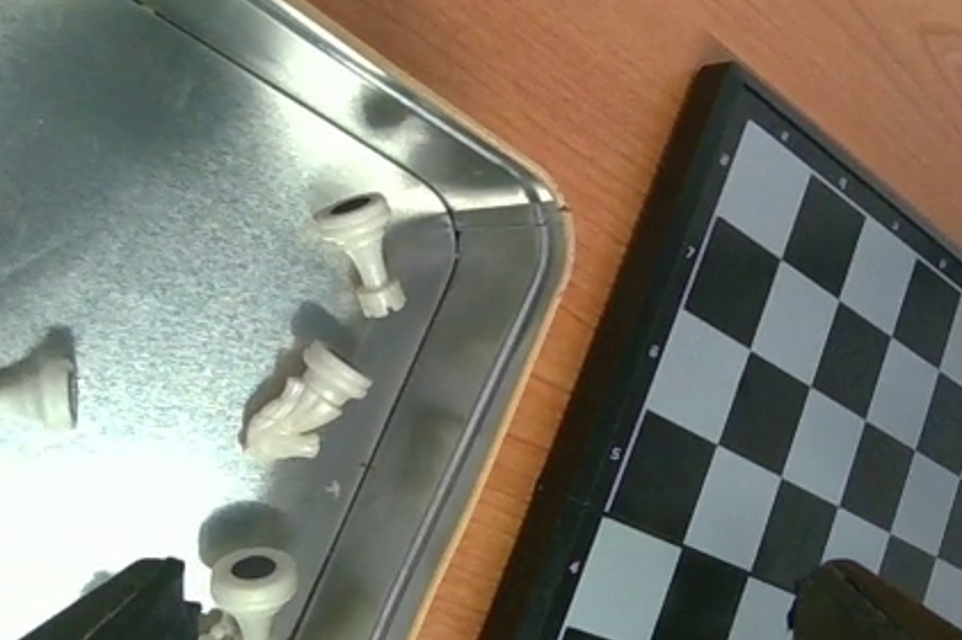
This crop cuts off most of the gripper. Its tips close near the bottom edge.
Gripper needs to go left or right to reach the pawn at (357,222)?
left
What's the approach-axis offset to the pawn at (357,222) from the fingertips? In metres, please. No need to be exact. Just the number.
0.12
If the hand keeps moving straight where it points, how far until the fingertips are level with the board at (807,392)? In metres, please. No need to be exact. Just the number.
0.18
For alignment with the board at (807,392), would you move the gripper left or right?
right
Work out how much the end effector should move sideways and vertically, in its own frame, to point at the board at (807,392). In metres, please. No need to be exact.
0.10 to the right and 0.08 down
